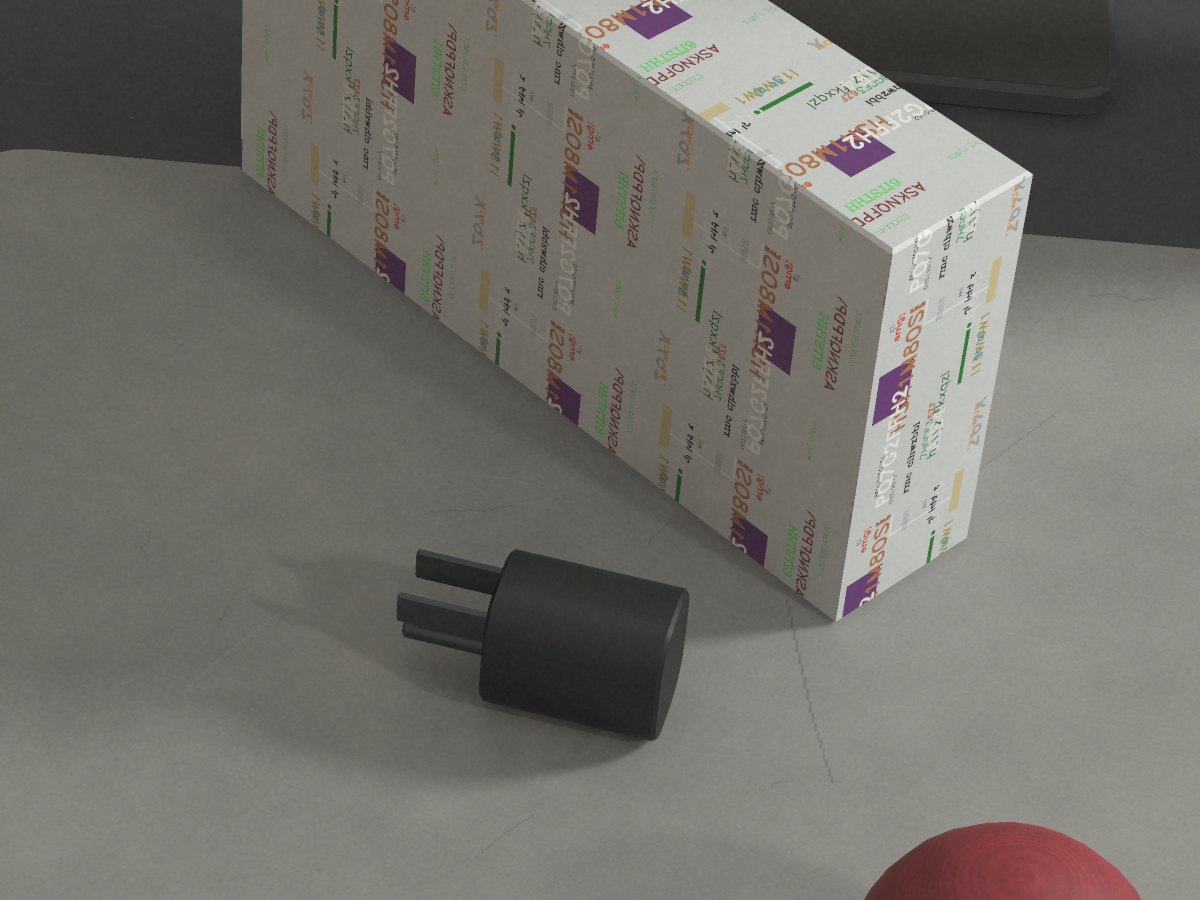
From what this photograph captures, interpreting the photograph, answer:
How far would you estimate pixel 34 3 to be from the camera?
933mm

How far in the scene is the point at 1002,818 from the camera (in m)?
0.759

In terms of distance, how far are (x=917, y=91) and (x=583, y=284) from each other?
148 mm

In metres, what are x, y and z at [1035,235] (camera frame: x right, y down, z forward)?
(0.098, -0.048, 0.894)

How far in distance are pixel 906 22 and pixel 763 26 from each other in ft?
0.536

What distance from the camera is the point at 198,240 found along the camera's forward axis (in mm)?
872

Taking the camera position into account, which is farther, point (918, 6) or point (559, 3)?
point (918, 6)

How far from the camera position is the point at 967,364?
77.6 centimetres

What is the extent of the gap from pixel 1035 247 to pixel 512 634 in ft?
0.644

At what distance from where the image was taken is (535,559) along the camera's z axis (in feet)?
2.500

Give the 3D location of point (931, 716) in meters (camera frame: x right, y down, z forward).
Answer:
(0.065, 0.052, 0.778)

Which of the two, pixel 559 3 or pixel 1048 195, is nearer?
pixel 559 3

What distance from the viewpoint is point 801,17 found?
93.7 centimetres

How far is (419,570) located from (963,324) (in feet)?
0.380

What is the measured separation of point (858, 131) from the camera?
2.487 feet

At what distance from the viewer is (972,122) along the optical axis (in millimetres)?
925

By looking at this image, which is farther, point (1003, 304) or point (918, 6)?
point (918, 6)
